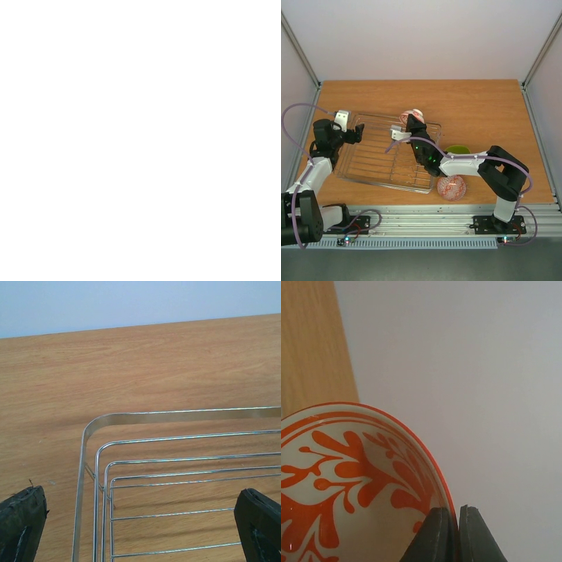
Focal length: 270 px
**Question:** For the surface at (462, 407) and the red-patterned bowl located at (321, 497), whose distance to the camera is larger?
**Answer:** The surface at (462, 407)

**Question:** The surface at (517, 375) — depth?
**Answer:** 44.4 cm

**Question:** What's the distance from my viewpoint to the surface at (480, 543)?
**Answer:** 6.4 cm

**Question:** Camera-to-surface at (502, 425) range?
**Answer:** 46.5 cm

